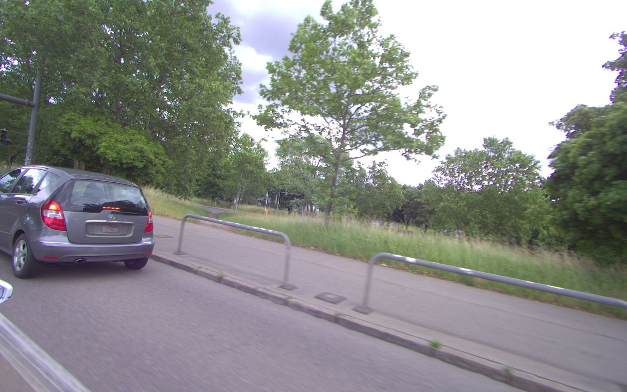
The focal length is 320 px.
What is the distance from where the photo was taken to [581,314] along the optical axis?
6.02 metres

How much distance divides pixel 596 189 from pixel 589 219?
52.4 inches

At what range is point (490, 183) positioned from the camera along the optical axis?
36150 millimetres

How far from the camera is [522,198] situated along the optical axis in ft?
120

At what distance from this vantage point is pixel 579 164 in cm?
811

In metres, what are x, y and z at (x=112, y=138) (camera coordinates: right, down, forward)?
(-10.93, -3.47, 17.38)

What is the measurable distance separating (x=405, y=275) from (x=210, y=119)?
15488 millimetres

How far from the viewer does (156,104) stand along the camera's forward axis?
20.0 meters

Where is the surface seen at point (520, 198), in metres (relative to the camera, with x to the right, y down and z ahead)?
(21.79, -0.69, 34.18)

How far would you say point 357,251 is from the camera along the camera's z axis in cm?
932

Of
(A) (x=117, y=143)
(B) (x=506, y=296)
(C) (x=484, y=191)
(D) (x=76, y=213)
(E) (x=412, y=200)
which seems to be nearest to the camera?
(D) (x=76, y=213)

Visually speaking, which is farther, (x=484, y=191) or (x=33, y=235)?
(x=484, y=191)

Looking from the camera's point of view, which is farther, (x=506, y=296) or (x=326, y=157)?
(x=326, y=157)

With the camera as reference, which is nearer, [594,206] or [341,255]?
[594,206]

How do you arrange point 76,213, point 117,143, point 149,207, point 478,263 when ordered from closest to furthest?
point 76,213 < point 149,207 < point 478,263 < point 117,143

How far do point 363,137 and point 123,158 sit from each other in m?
12.2

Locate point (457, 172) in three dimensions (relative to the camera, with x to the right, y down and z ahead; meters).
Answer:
(18.41, -4.04, 41.62)

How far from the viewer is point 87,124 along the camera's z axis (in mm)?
17201

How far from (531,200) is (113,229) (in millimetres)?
39891

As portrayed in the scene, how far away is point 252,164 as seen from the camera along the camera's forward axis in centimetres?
4368

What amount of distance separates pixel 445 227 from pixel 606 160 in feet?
106

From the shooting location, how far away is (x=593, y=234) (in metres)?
8.39

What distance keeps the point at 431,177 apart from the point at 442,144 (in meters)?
30.6
